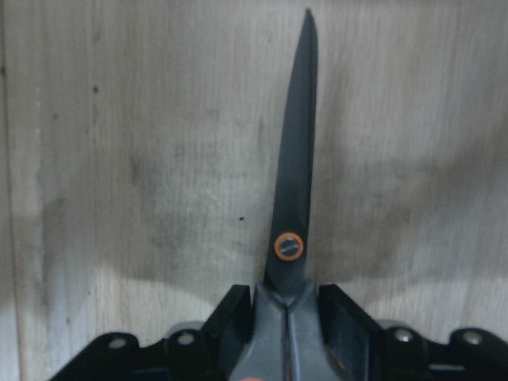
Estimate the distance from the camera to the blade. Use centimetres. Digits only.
13.8
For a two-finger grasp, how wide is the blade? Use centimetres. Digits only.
1.2
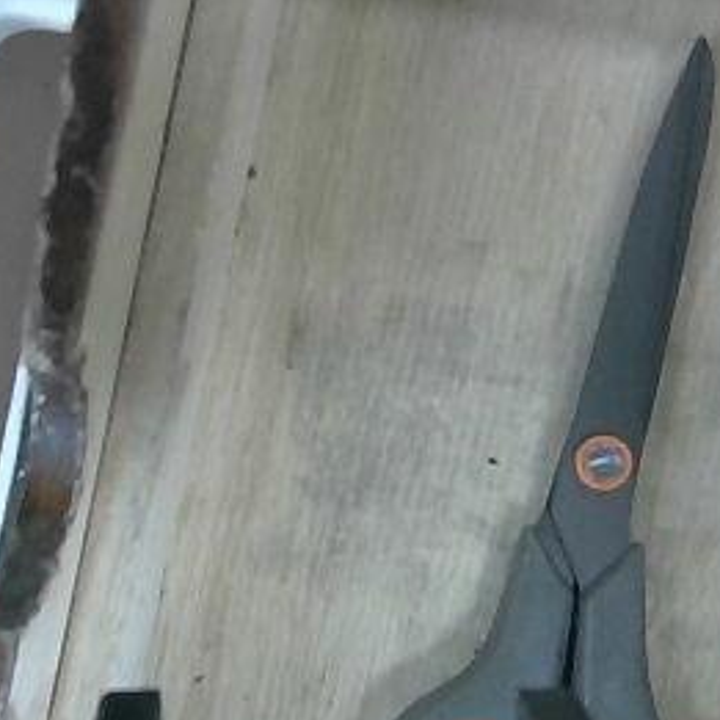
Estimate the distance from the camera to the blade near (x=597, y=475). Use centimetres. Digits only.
24.0
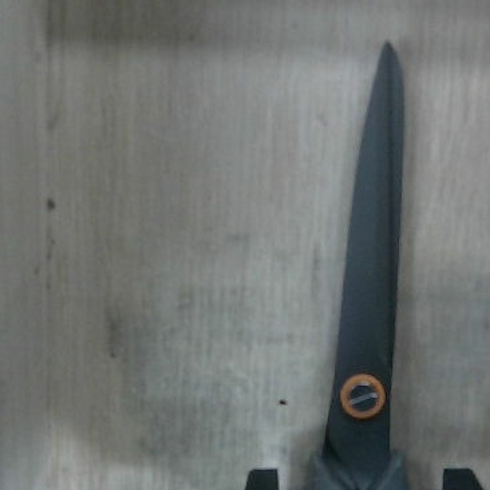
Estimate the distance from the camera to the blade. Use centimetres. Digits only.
14.6
